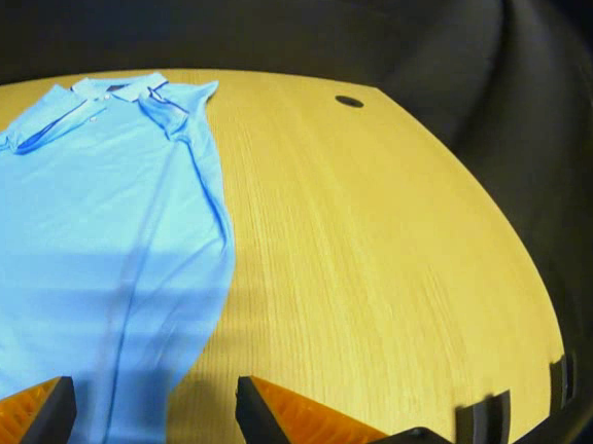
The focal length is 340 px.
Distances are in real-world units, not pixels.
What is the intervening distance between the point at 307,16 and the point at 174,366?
666mm

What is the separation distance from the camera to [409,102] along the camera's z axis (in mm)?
755

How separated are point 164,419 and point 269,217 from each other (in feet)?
0.646

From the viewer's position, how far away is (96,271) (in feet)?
0.647

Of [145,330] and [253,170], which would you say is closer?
[145,330]

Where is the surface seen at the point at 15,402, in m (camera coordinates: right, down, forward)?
(-0.097, 0.081, 0.072)

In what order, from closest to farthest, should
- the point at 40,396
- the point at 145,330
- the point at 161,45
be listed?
the point at 40,396
the point at 145,330
the point at 161,45

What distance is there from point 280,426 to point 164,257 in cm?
16.6

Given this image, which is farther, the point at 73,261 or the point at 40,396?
the point at 73,261

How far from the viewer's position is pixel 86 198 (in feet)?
0.813

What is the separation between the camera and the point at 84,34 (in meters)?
0.436

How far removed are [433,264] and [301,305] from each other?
15.0cm

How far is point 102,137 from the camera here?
1.075ft

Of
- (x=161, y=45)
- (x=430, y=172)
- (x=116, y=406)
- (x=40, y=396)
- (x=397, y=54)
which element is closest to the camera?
(x=40, y=396)

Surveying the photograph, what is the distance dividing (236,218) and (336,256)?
0.091 metres

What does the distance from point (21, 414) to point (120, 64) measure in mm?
693

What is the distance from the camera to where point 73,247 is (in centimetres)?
20.6

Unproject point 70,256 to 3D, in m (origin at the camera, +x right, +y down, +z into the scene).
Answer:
(-0.165, 0.029, 0.199)

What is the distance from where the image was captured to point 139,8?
43.0 centimetres

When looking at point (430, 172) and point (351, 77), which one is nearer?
point (430, 172)

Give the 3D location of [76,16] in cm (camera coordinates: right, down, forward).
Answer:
(-33.6, -44.8, 39.3)

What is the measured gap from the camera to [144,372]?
0.158m

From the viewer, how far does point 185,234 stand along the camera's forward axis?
244 millimetres
